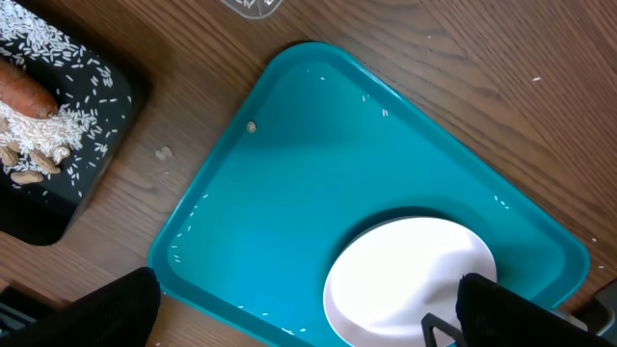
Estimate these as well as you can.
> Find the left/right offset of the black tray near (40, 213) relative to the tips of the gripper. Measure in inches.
left: 10.3
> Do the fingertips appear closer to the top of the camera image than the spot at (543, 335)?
yes
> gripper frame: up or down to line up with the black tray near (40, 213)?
down
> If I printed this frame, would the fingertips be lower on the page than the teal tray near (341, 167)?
yes
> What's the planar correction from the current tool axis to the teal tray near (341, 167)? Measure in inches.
right: 1.2 / down: 2.2
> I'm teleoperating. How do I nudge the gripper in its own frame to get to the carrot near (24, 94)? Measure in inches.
left: 9.0 / up: 0.8 / forward: 7.1
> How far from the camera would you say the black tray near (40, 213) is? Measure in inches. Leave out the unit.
11.8
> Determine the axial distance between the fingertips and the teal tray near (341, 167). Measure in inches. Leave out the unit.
8.1
